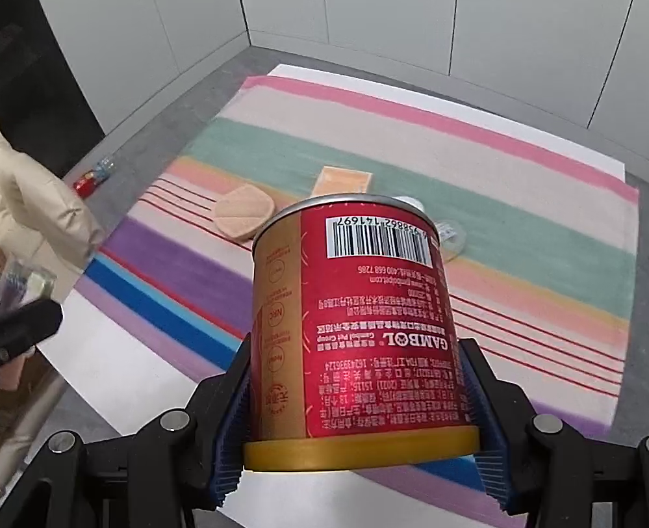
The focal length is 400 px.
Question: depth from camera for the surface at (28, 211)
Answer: Looking through the camera, the surface at (28, 211) is about 46.5 centimeters away.

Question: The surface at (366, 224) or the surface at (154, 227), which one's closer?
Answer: Out of the surface at (154, 227) and the surface at (366, 224), closest to the camera is the surface at (366, 224).

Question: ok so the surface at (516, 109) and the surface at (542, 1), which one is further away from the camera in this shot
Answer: Between the surface at (542, 1) and the surface at (516, 109), the one that lies farther from the camera is the surface at (516, 109).

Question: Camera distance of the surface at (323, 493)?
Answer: The estimated depth of the surface at (323, 493) from the camera is 27.9 centimeters.

